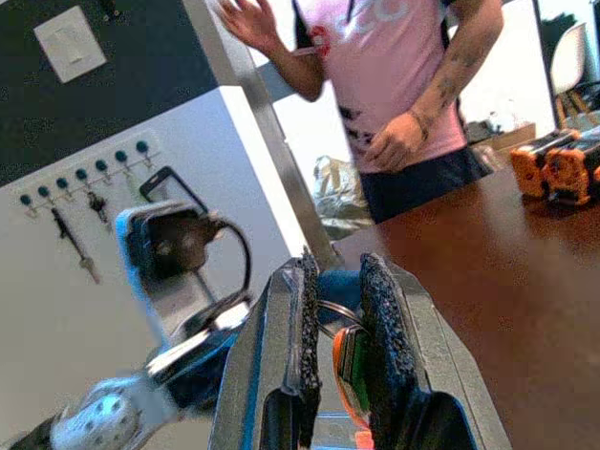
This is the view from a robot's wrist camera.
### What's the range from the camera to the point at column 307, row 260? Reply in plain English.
In this image, the depth of the point at column 307, row 260 is roughly 0.100 m.

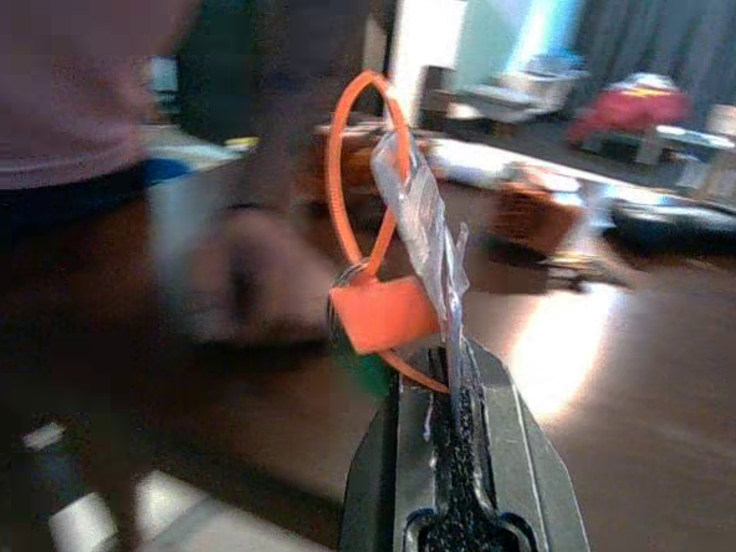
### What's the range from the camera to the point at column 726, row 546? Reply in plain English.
In this image, the depth of the point at column 726, row 546 is roughly 0.236 m.

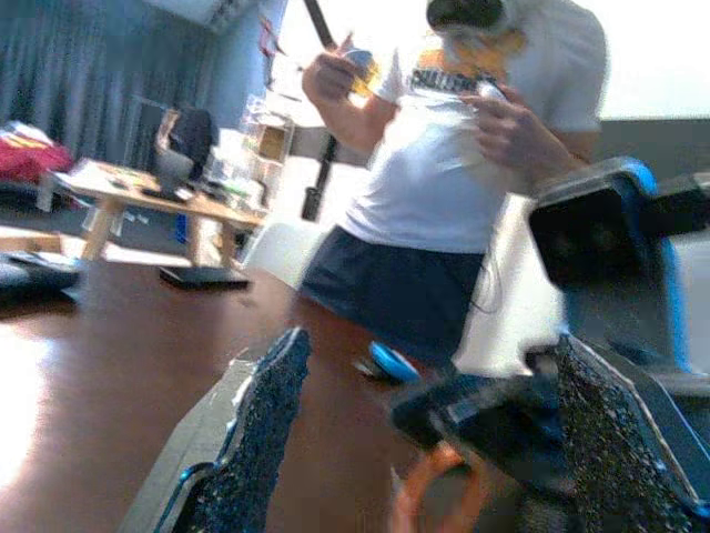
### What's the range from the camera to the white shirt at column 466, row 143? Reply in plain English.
In this image, the depth of the white shirt at column 466, row 143 is roughly 0.813 m.

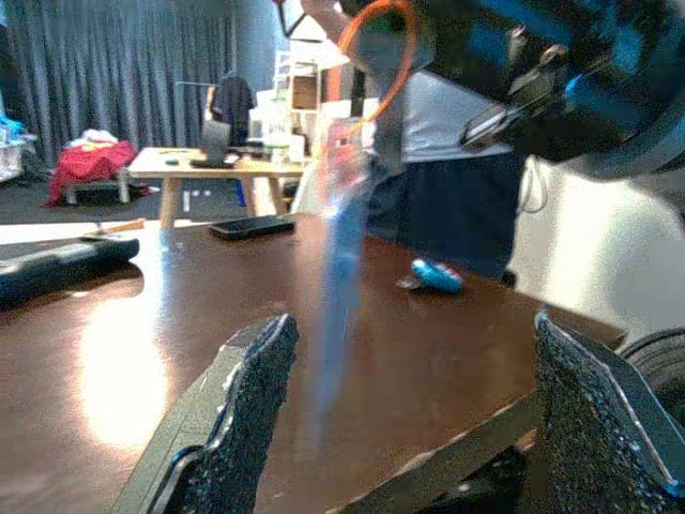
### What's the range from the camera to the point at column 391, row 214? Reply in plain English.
In this image, the depth of the point at column 391, row 214 is roughly 0.864 m.

